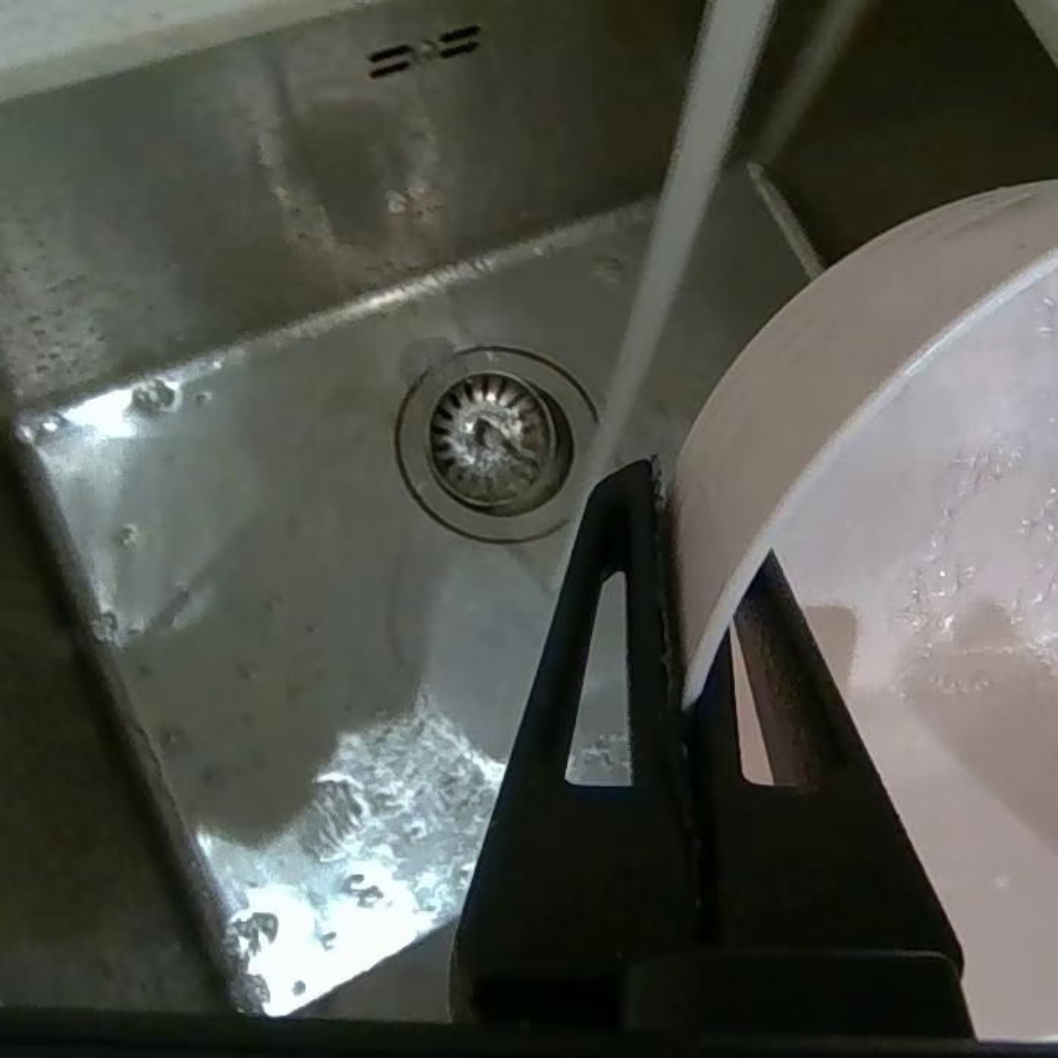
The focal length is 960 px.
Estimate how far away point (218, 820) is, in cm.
47.7
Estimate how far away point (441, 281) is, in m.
0.560
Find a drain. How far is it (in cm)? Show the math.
Location: (495, 409)
Opposite edges: (463, 532), (518, 349)
Apparent size = √((518 - 463)² + (532 - 349)²) = 191 px
Actual size ≈ 11.4 cm
Depth = focal length · actual size / apparent size = 960 · 11.4 / 191 = 57.3 cm
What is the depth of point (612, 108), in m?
0.490
